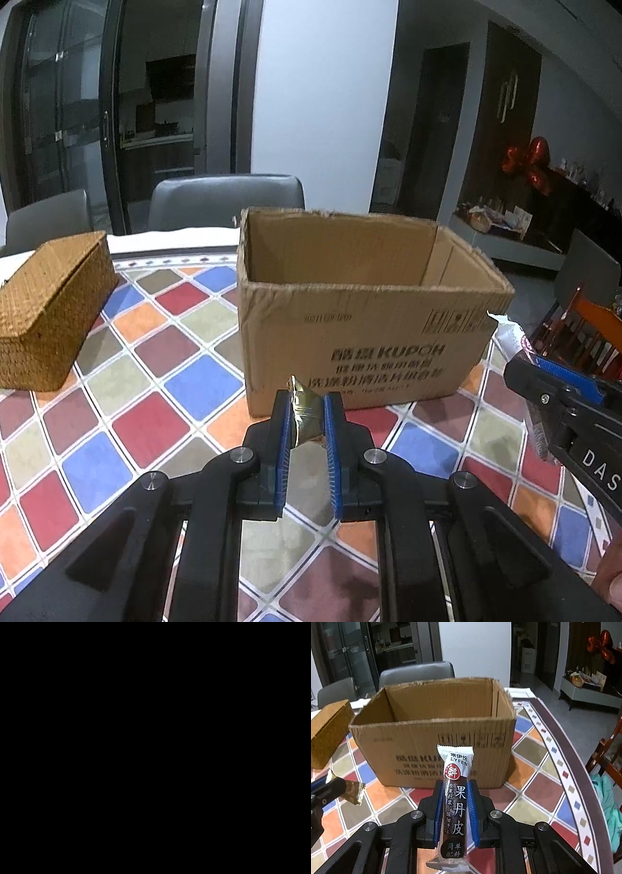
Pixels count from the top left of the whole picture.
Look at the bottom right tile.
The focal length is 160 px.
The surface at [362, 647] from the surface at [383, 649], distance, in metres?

2.018

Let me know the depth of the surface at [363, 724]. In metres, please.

0.214

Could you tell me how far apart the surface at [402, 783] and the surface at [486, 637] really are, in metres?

1.271

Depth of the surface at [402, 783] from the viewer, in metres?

0.265

